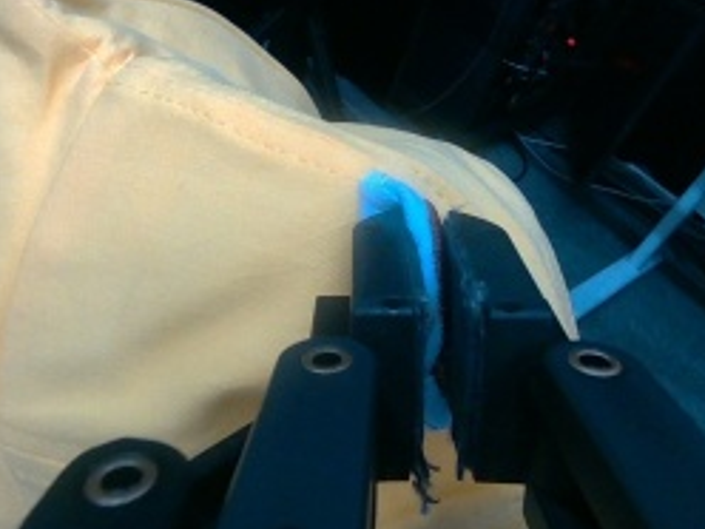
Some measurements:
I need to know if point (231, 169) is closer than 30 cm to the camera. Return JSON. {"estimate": true}
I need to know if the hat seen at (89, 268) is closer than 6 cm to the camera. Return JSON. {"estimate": false}
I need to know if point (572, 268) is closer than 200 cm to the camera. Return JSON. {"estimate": true}
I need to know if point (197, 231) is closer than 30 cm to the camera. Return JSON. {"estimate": true}
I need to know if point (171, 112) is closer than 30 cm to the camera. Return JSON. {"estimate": true}
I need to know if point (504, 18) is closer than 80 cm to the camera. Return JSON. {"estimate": false}
